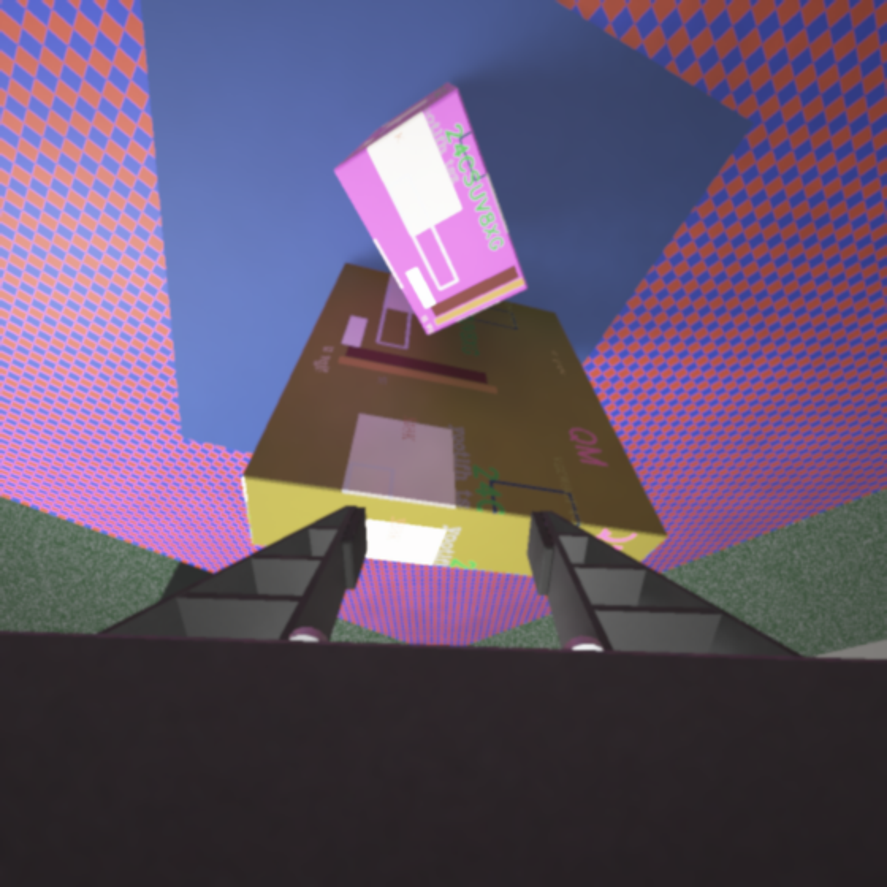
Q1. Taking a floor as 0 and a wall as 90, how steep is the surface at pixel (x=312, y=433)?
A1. 90 deg

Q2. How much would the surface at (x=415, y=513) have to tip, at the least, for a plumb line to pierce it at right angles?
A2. 0 deg

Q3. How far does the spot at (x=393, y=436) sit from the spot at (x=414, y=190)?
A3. 101 mm

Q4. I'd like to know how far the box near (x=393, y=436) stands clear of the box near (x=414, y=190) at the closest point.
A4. 33 mm

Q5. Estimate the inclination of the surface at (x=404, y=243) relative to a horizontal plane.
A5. 0 deg

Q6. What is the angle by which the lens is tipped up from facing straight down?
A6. 43 deg

